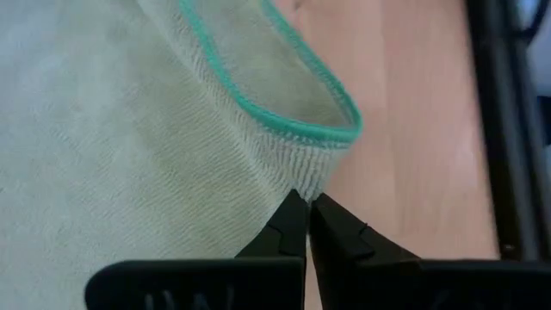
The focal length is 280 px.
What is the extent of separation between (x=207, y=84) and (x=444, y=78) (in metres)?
0.117

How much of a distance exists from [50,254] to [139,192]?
0.156 ft

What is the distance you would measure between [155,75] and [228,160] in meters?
0.057

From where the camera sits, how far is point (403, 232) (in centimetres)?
12.6

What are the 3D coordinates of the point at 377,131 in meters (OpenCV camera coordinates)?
(0.048, -0.013, 0.134)

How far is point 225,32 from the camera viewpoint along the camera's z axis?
13.5cm

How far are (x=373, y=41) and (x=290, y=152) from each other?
3.00 inches

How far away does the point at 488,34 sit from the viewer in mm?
143

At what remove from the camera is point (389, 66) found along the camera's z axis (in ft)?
0.456

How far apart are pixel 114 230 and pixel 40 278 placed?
3.8 centimetres

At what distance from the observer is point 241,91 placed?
0.423ft

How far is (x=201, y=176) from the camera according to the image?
12.6 centimetres

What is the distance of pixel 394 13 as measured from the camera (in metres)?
0.144

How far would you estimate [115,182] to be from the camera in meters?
0.127

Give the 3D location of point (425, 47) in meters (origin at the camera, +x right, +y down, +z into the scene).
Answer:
(0.075, -0.056, 0.141)

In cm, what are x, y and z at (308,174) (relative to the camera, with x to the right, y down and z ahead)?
(1.2, 0.7, 11.3)

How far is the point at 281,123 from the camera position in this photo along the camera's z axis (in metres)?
0.118

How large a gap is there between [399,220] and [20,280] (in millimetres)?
170
